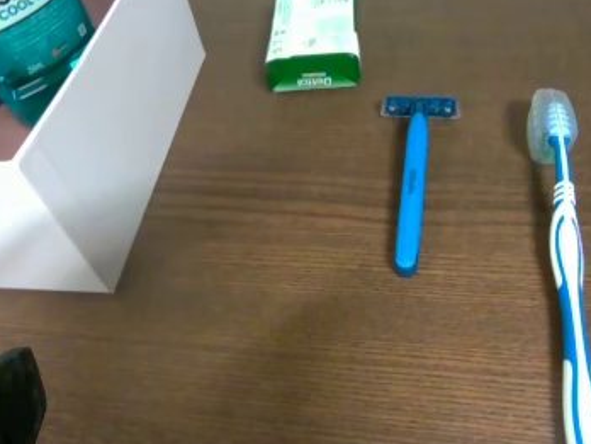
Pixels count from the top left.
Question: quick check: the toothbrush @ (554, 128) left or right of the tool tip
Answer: right

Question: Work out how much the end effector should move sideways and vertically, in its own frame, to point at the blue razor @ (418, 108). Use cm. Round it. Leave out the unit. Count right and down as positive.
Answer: [6, 2]

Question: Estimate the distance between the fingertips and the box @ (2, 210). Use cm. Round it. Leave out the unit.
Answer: 17

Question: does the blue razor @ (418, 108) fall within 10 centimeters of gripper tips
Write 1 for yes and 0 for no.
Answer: 0

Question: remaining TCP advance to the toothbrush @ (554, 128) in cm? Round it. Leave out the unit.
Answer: 18

